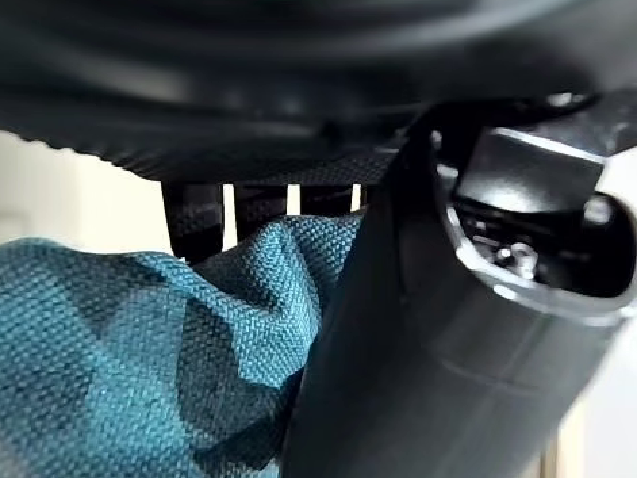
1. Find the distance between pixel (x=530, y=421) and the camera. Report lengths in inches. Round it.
Pixel (x=530, y=421) sits about 3 inches away.
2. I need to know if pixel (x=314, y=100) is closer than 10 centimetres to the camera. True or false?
True
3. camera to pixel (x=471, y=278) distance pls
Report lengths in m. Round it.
Looks like 0.07 metres.
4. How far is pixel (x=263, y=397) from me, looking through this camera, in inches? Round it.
Close to 4 inches.
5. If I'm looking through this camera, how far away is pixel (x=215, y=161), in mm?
That's 86 millimetres.
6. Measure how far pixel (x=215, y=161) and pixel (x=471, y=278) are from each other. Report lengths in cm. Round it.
I'd say 6 centimetres.
